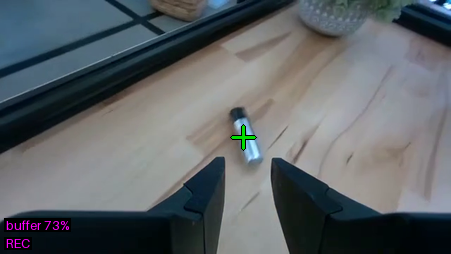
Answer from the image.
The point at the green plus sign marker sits 6 centimetres from the gripper's fingertips.
